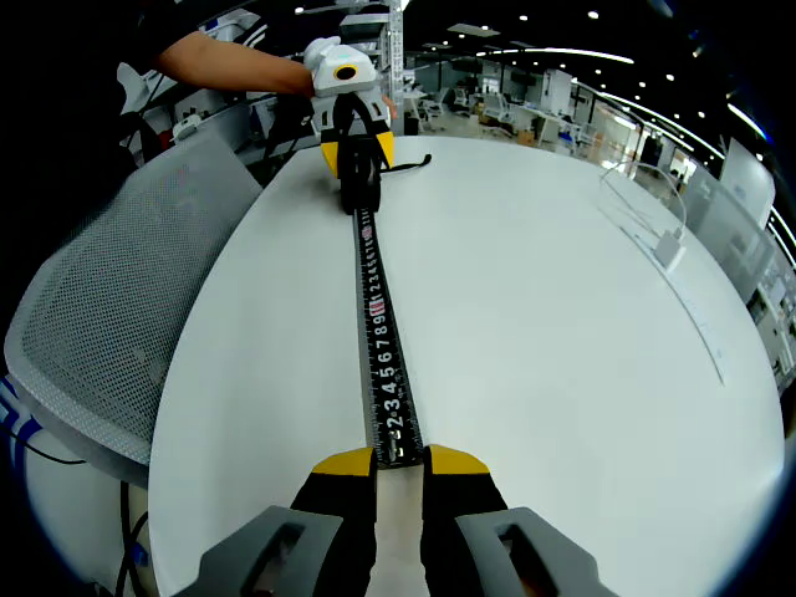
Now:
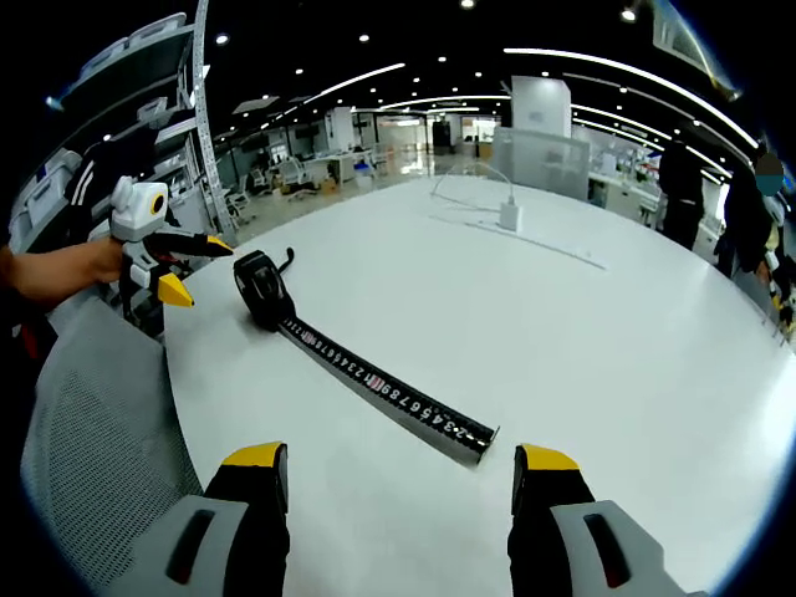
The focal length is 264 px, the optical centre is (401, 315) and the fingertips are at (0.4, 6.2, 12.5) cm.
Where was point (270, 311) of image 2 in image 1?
[352, 193]
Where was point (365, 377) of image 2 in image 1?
[374, 295]
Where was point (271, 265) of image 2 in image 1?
[377, 152]
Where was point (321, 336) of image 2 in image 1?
[375, 236]
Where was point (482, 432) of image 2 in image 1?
[413, 443]
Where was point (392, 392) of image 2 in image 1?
[380, 326]
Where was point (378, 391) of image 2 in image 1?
[371, 316]
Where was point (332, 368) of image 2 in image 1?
[359, 271]
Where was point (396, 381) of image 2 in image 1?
[392, 317]
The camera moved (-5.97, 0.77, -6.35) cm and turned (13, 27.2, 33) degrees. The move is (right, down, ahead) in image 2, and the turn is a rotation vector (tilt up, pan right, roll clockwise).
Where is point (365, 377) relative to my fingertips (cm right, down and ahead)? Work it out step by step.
Same point in image 1: (374, 295)
Lens distortion: small
With the camera's turn undone = (374, 295) rotated by (-13, -27.2, -33) degrees = (246, 418)
Parallax in x = 246 - 365 = -119 px
Pixels from centre = 246 - 401 = -155 px
Depth = (focal length * move right - pixels from centre * move ahead) / parallax = (264 * (-5.97) - (-155) * (-6.35)) / (-119) = (-1576.08 - 984.25) / (-119) = -2560.33 / (-119) = 21.5 cm
Right of the camera: about -3.1 cm
Down from the camera: about 5.2 cm
Offset = (right, down, depth) - fingertips = (-3.1, 5.2, 21.5) - (0.4, 6.2, 12.5) = (-3.5, -1.0, 9.0) cm
Would closing now pinch that exact spot? no
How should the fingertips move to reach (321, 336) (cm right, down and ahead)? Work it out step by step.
Same point in image 1: (375, 236)
Lens distortion: small
With the camera's turn undone = (375, 236) rotated by (-13, -27.2, -33) degrees = (210, 358)
Parallax in x = 210 - 321 = -111 px
Pixels from centre = 210 - 401 = -191 px
Depth = (focal length * move right - pixels from centre * move ahead) / parallax = (264 * (-5.97) - (-191) * (-6.35)) / (-111) = (-1576.08 - 1212.85) / (-111) = -2788.93 / (-111) = 25.1 cm
Right of the camera: about -7.9 cm
Down from the camera: about 2.1 cm
Offset = (right, down, depth) - fingertips = (-7.9, 2.1, 25.1) - (0.4, 6.2, 12.5) = (-8.3, -4.1, 12.6) cm
Would closing now pinch that exact spot? no
